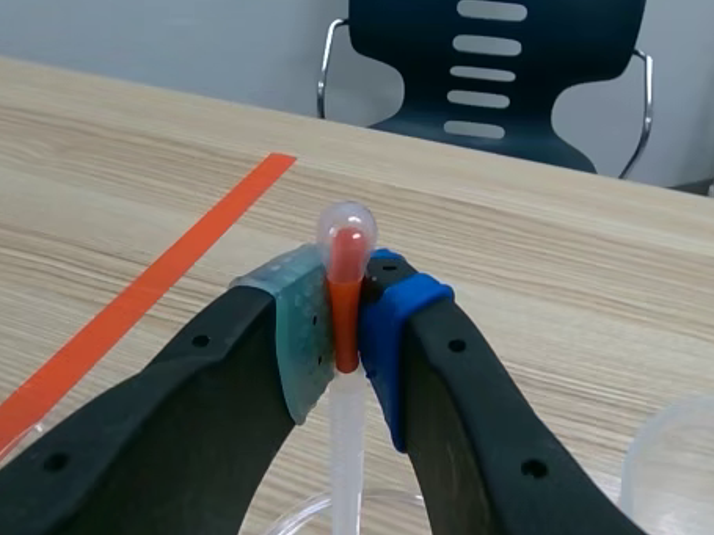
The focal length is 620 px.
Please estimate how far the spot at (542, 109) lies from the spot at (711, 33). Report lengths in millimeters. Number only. 613
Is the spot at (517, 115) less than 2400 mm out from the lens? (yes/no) yes
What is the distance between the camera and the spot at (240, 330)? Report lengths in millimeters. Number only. 89
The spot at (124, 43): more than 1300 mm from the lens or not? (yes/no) no
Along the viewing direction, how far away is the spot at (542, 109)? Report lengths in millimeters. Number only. 1015
